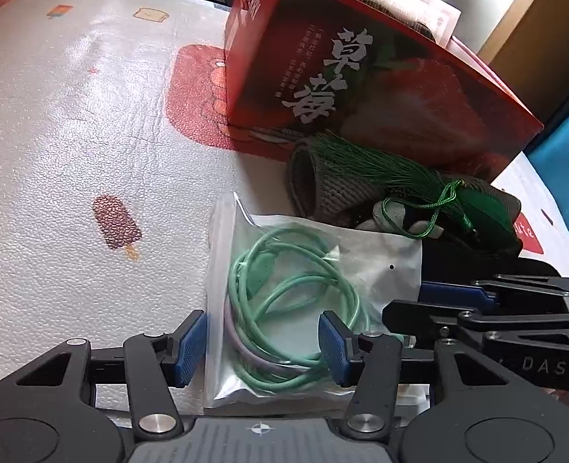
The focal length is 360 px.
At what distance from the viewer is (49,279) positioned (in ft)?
0.459

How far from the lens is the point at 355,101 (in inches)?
10.06

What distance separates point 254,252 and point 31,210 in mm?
124

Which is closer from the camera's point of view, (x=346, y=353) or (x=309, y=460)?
(x=309, y=460)

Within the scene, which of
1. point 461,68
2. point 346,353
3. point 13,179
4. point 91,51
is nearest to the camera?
point 346,353

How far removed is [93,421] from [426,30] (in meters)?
0.489

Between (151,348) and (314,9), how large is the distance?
21.1 cm

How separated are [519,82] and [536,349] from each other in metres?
0.853

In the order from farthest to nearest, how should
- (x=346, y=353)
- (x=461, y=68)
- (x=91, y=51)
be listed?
(x=91, y=51) > (x=461, y=68) > (x=346, y=353)

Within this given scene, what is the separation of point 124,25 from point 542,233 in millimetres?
627

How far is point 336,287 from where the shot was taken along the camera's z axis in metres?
0.178

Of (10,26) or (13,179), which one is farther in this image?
(10,26)

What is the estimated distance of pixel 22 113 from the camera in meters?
0.186

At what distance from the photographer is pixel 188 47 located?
1.052 ft

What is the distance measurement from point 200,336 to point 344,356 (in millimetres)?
55

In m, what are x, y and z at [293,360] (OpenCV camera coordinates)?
(0.004, 0.055, 0.143)

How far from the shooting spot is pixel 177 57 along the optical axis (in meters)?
0.303

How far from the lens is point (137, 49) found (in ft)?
0.936

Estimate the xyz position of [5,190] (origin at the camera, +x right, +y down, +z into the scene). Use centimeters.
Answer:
(-15.6, -2.4, 15.2)

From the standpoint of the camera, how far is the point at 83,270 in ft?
0.495

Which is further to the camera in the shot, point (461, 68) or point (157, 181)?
point (461, 68)

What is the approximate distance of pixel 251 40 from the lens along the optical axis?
228 millimetres

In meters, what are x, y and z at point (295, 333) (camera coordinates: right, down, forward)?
(0.005, 0.047, 0.159)
